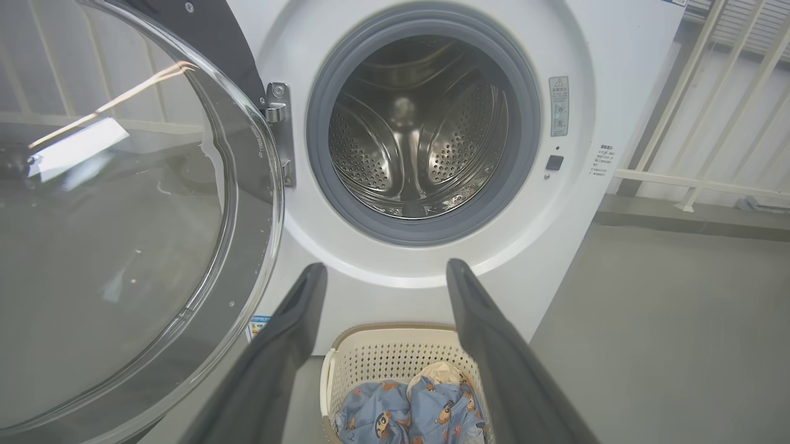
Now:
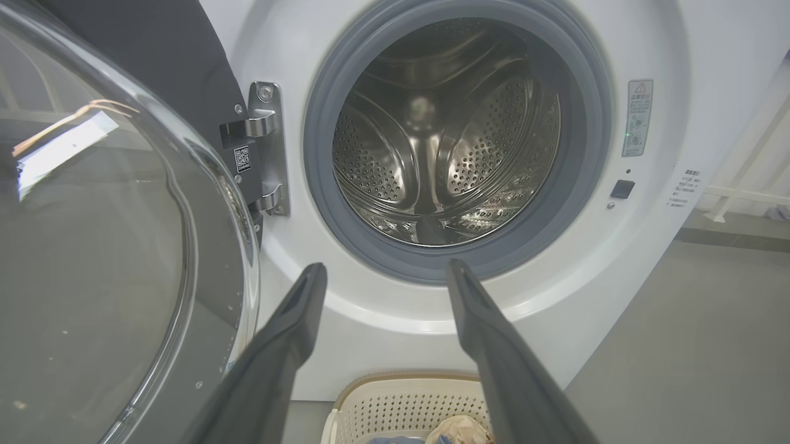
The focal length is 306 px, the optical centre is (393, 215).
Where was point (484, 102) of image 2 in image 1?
[457, 101]
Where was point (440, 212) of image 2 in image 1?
[423, 199]
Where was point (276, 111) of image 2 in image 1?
[286, 104]
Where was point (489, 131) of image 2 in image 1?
[462, 126]
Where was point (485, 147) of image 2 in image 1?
[460, 140]
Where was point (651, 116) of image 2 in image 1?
[570, 104]
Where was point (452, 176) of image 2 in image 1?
[432, 167]
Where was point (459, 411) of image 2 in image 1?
[438, 359]
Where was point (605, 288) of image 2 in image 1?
[550, 246]
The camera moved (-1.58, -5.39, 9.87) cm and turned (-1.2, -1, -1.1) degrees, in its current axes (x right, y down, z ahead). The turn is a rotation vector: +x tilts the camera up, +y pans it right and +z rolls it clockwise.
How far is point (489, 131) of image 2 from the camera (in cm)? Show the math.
Match in image 1: (462, 126)
Lens distortion: small
With the camera's turn undone = (462, 126) rotated by (1.2, 1, 1.1) degrees = (470, 120)
Parallax in x = 470 − 489 = -19 px
Pixels from centre = 470 − 393 = 77 px
Depth = (focal length × move right − pixels from centre × move ahead) / parallax = (306 × (-1.58) − 77 × 9.87) / (-19) = (-483.48 − 759.99) / (-19) = -1243.47 / (-19) = 65.4 cm
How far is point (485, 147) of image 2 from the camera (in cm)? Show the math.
Match in image 1: (460, 140)
Lens distortion: small
With the camera's turn undone = (460, 140) rotated by (1.2, 1, 1.1) degrees = (467, 134)
Parallax in x = 467 − 485 = -18 px
Pixels from centre = 467 − 393 = 74 px
Depth = (focal length × move right − pixels from centre × move ahead) / parallax = (306 × (-1.58) − 74 × 9.87) / (-18) = (-483.48 − 730.38) / (-18) = -1213.86 / (-18) = 67.4 cm
